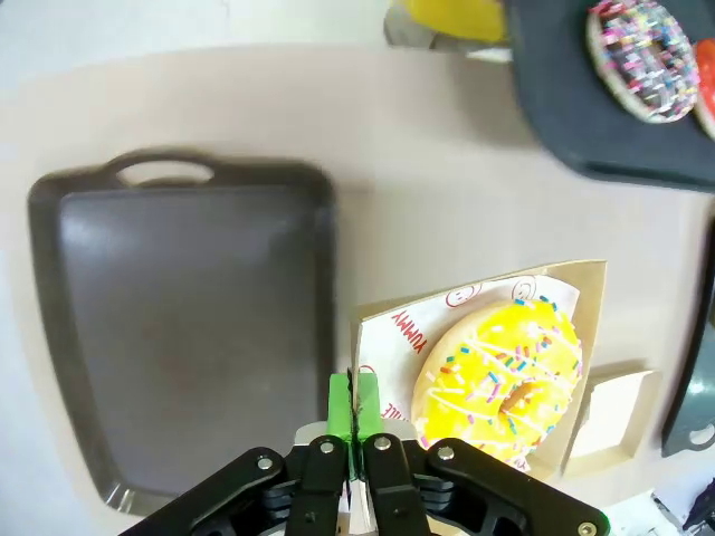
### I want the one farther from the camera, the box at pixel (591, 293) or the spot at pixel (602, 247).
The spot at pixel (602, 247), I'd say.

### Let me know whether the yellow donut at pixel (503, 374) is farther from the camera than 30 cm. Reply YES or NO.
NO

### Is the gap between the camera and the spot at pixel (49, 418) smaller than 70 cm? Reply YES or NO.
YES

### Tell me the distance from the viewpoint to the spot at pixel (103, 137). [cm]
It's 29.8 cm away.

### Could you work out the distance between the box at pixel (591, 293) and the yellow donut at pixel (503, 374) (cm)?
Roughly 6.7 cm.

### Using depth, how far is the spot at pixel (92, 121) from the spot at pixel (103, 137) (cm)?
About 2.2 cm.

